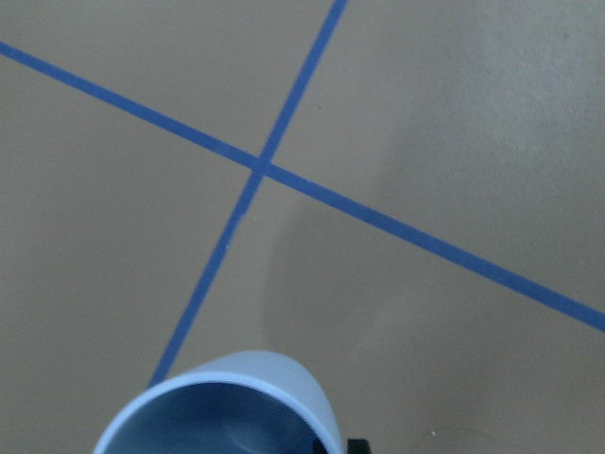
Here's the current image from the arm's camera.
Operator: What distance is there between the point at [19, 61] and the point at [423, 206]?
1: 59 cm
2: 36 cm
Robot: 2: 36 cm
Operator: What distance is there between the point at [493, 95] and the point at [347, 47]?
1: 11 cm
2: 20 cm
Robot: 1: 11 cm
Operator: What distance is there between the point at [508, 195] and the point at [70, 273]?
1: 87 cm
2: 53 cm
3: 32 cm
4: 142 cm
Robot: 3: 32 cm
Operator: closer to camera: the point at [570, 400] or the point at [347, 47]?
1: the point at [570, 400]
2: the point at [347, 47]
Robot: 1: the point at [570, 400]
